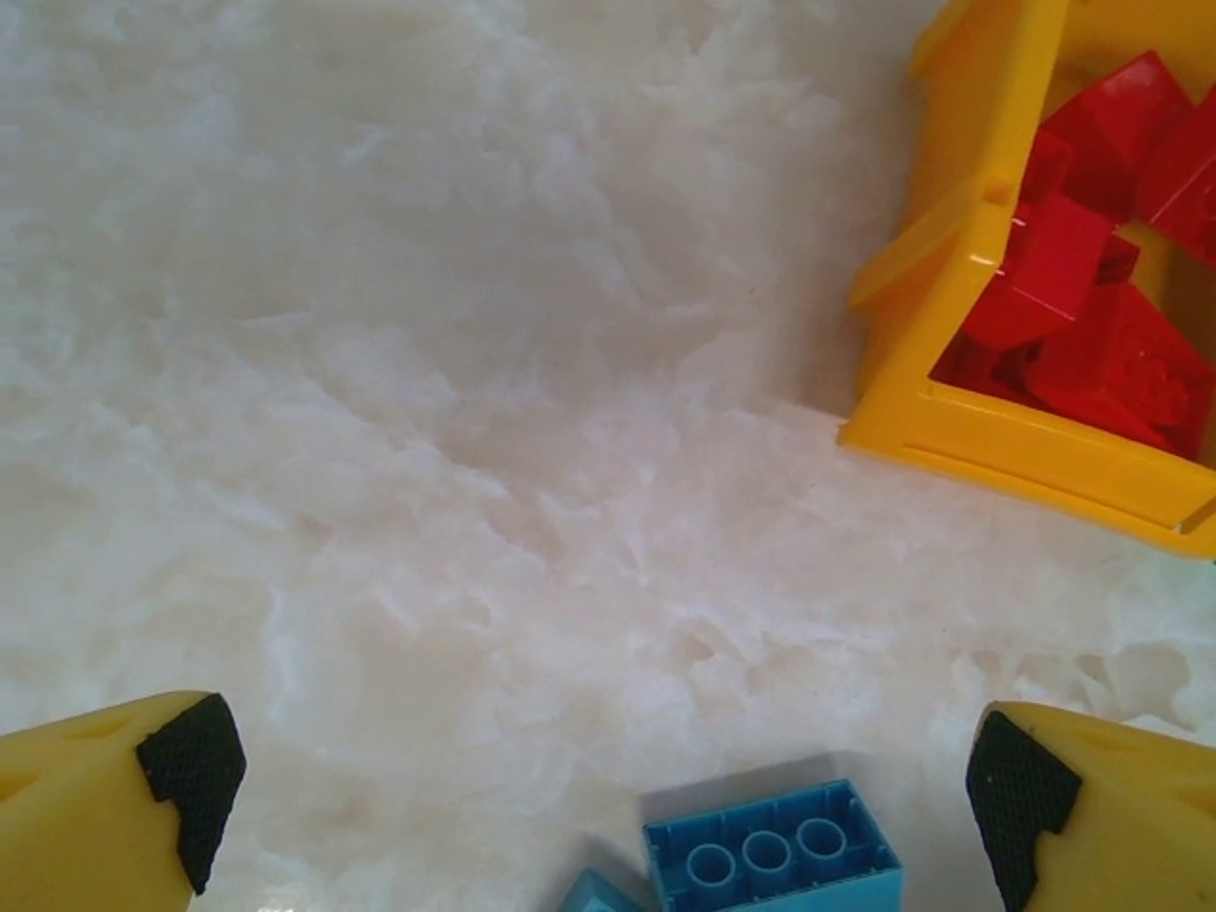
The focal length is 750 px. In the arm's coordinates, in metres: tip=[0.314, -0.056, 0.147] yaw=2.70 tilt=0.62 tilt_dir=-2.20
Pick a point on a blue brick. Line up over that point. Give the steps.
Blue brick: at (808, 850)
Going straight down, the gripper lands at: (539, 642)
Offset right in the picture ≈ 0.074 m
Offset up in the picture ≈ -0.054 m
Picture right, in the arm's axes = (cos(yaw), sin(yaw)) = (cos(2.70), sin(2.70)) = (-0.904, 0.427)
Picture up, in the arm's axes = (-sin(yaw), cos(yaw)) = (-0.427, -0.904)
Move = offset right · picture right + offset up · picture up = 0.074 · (-0.904, 0.427) + (-0.054) · (-0.427, -0.904) = (-0.044, 0.080) m
Target = tip + move = (0.314, -0.056) + (-0.044, 0.080) = (0.270, 0.024) m
Distance to move = √((-0.044)² + 0.080²) = 0.091 m
Lined up before the move (within 0.02 m)? 0.091 ≥ 0.02, so no
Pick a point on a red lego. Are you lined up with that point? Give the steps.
Red lego: at (1121, 371)
Going straight down, the gripper lands at: (539, 642)
Offset right in the picture ≈ 0.151 m
Offset up in the picture ≈ 0.076 m
Picture right, in the arm's axes = (cos(yaw), sin(yaw)) = (cos(2.70), sin(2.70)) = (-0.904, 0.427)
Picture up, in the arm's axes = (-sin(yaw), cos(yaw)) = (-0.427, -0.904)
Move = offset right · picture right + offset up · picture up = 0.151 · (-0.904, 0.427) + 0.076 · (-0.427, -0.904) = (-0.169, -0.004) m
Target = tip + move = (0.314, -0.056) + (-0.169, -0.004) = (0.145, -0.060) m
Distance to move = √((-0.169)² + (-0.004)²) = 0.169 m
Lined up (within 0.02 m)? 0.169 ≥ 0.02, so no
